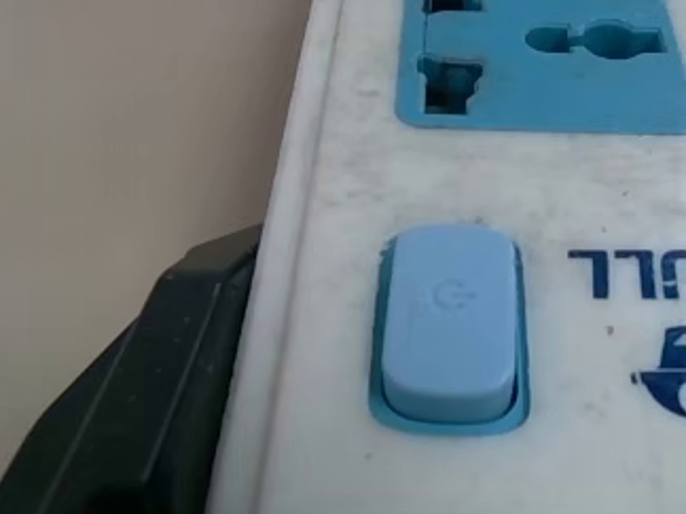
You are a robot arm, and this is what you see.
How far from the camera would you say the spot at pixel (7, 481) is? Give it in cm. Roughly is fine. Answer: around 7 centimetres
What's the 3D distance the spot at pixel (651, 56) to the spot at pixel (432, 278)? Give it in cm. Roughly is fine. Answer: around 4 centimetres
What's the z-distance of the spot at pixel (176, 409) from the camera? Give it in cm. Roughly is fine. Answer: around 7 centimetres
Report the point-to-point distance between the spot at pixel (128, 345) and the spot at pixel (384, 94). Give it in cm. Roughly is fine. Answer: around 4 centimetres
